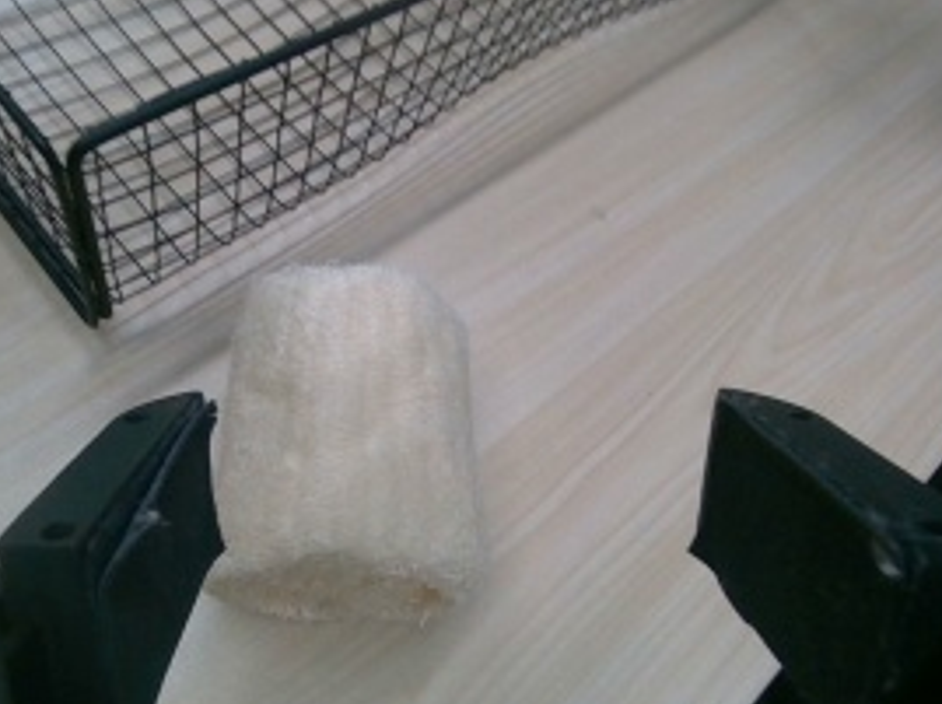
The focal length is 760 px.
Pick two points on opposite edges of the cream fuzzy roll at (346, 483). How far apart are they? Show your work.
True size ~ 9.0 cm
Opposite edges: (343, 619), (353, 269)
Size in pixels = sqrt((353 - 343)**2 + (619 - 269)**2) = 350 px
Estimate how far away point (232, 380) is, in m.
0.184
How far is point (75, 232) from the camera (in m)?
0.175
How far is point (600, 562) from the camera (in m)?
0.234
